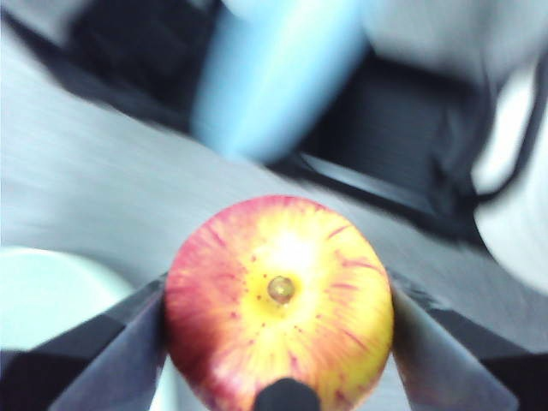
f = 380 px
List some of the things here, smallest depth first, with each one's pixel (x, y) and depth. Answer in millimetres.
1. light blue object: [269, 74]; 151 mm
2. light blue object: [44, 294]; 242 mm

